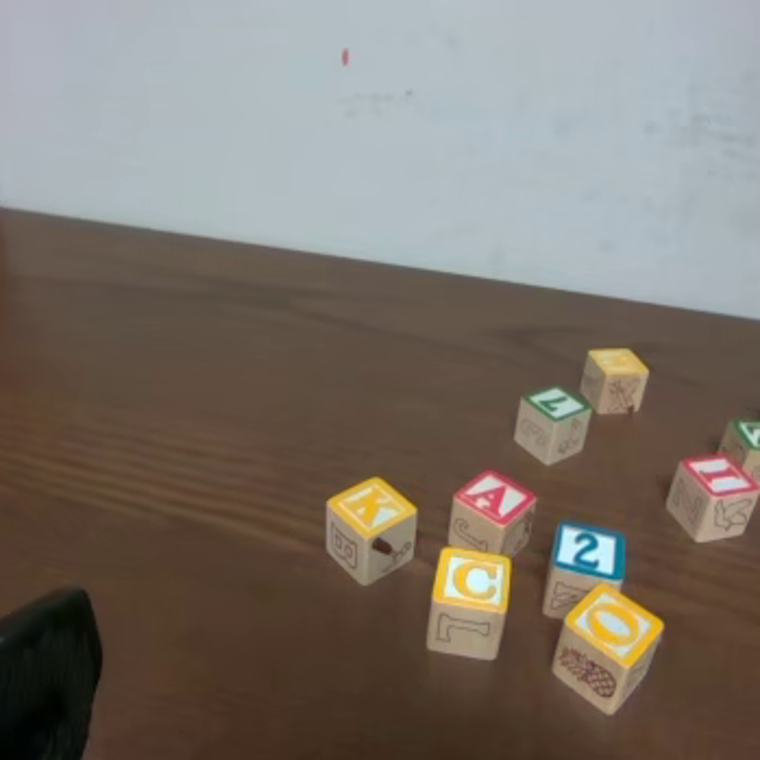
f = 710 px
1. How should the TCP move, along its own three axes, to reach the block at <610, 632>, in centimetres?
6.8 cm to the right, 13.1 cm down, 12.7 cm forward.
